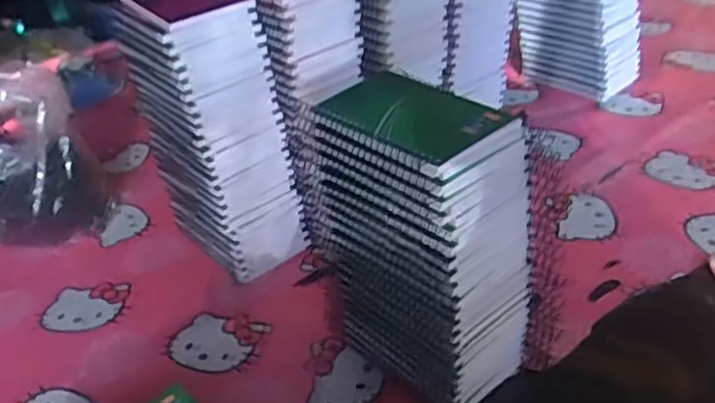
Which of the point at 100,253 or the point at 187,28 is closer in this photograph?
the point at 187,28

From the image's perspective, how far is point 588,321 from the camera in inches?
25.97

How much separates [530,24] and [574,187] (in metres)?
0.254

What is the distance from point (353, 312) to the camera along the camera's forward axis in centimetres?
61.0

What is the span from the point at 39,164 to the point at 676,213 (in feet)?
2.266

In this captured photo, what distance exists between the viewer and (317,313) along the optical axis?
0.675 meters

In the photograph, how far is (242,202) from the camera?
688 mm

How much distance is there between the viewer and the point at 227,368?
0.642 meters

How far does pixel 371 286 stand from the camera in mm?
564

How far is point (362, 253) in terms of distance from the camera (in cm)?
55.0

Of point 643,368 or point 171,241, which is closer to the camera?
point 643,368

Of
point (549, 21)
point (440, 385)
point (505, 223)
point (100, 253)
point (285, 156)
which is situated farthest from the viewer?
point (549, 21)

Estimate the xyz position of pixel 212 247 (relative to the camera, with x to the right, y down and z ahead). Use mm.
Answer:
(-152, 48, 733)

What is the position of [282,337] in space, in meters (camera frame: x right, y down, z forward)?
(-0.071, 0.127, 0.663)

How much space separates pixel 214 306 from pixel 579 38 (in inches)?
25.80

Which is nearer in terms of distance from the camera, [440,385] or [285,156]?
[440,385]

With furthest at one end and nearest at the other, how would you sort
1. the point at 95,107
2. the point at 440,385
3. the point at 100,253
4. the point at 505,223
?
the point at 95,107, the point at 100,253, the point at 440,385, the point at 505,223

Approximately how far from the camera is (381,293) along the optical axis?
1.830 feet

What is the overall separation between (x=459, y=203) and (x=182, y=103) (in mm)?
284

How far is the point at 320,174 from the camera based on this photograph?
550 mm

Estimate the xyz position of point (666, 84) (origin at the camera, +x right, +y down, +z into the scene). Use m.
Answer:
(0.463, -0.176, 1.079)

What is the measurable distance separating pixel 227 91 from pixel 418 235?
249 mm

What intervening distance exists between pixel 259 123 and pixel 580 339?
0.356m
